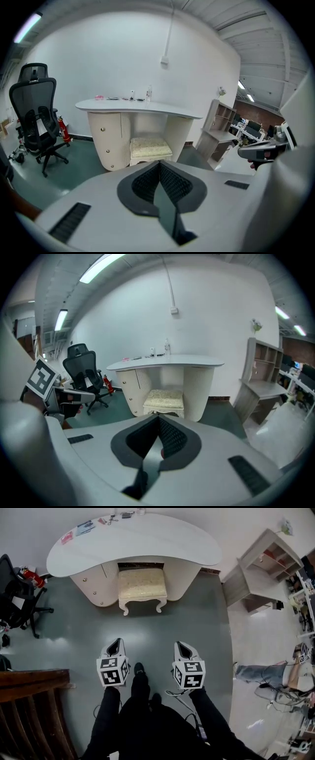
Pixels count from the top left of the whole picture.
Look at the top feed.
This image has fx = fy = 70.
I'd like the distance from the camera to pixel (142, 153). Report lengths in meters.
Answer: 0.540
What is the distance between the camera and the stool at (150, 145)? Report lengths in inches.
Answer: 24.7
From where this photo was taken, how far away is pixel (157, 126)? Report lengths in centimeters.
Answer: 110.2
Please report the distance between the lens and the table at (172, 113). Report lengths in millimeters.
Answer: 575
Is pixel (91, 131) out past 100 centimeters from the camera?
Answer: No
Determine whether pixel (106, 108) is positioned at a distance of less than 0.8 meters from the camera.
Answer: Yes
